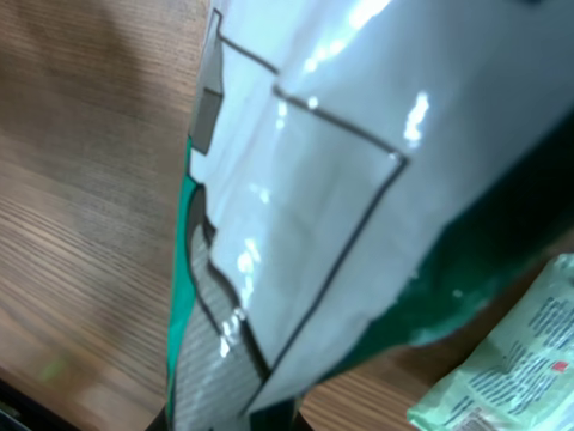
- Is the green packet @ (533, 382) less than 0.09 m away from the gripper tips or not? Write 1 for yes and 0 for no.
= 0
